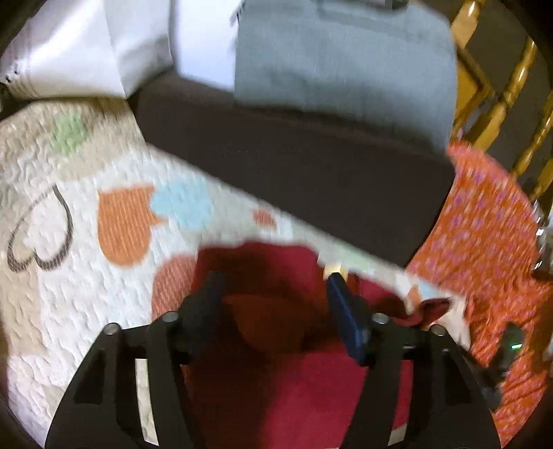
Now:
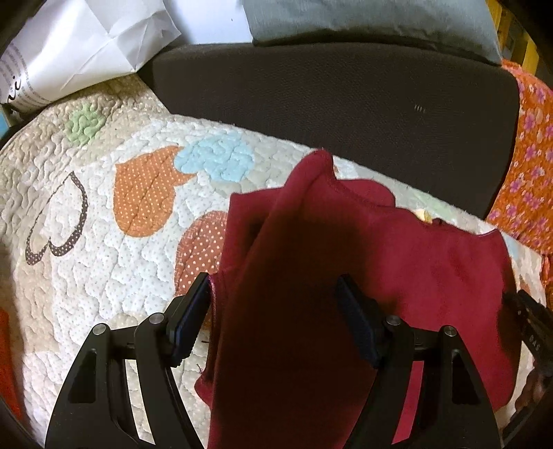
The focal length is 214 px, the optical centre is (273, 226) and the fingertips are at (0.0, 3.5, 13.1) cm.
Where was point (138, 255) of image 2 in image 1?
[121, 281]
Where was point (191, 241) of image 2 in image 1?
[164, 277]
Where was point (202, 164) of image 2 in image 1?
[172, 210]
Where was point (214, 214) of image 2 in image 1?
[181, 257]
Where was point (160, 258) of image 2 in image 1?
[140, 287]
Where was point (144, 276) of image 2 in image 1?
[127, 299]
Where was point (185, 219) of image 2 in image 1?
[158, 257]
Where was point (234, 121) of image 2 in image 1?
[199, 162]
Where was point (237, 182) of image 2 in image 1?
[199, 231]
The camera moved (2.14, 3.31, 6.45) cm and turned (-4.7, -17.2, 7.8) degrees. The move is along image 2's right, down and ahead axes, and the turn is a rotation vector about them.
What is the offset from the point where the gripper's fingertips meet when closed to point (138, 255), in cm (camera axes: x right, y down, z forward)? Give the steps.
Same point in image 1: (121, 281)
Lens distortion: too large to triangulate
Depth ~ 14.6 cm
Right of the camera ~ -10.9 cm
Down from the camera ~ 2.3 cm
Offset = (right, down, depth) - fingertips = (-10.9, 2.3, 14.6) - (0.0, 3.5, 13.1) = (-10.9, -1.2, 1.5) cm
Between the fingers? no
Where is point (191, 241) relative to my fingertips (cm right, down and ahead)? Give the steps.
Same point in image 1: (164, 277)
Lens distortion: too large to triangulate
Depth ~ 16.0 cm
Right of the camera ~ -6.5 cm
Down from the camera ~ 1.2 cm
Offset = (right, down, depth) - fingertips = (-6.5, 1.2, 16.0) - (0.0, 3.5, 13.1) = (-6.5, -2.3, 2.9) cm
Between the fingers? no
